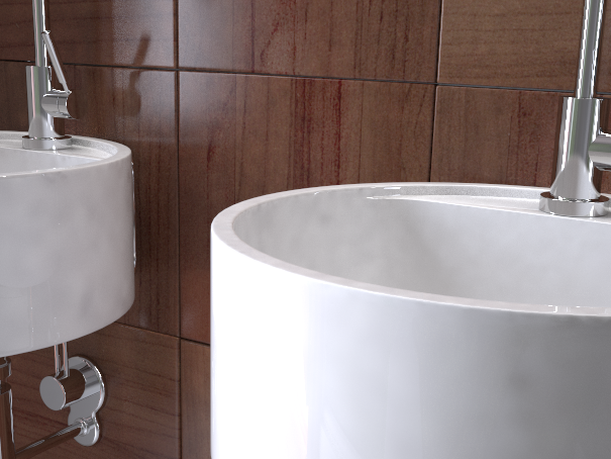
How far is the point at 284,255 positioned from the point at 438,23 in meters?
0.28

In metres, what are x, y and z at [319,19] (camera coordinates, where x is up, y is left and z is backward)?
(0.21, -0.01, -0.91)

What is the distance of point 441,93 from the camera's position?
86 cm

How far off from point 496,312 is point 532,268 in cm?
34

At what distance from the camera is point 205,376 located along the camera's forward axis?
1074 mm

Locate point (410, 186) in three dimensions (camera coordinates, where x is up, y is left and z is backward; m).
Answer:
(0.04, -0.09, -0.81)

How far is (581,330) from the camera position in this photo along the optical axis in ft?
1.39

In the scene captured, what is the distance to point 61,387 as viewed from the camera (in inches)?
44.4

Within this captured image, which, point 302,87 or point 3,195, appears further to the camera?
point 302,87

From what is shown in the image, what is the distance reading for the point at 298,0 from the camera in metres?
0.92

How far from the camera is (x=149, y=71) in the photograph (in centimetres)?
104

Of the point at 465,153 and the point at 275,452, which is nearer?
the point at 275,452

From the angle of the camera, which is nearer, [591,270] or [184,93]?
[591,270]

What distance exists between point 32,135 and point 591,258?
0.66 metres

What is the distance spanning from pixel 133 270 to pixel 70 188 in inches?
7.1

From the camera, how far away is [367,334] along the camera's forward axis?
1.50ft

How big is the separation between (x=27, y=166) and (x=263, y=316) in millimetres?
639

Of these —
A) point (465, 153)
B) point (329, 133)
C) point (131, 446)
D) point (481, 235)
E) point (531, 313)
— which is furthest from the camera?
point (131, 446)

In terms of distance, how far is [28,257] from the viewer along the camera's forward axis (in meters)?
0.82

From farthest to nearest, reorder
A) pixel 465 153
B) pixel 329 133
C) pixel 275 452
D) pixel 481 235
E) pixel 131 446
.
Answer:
pixel 131 446
pixel 329 133
pixel 465 153
pixel 481 235
pixel 275 452

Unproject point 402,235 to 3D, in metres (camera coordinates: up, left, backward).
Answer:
(-0.01, -0.09, -0.81)

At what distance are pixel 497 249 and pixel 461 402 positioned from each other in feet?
1.13

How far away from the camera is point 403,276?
813mm
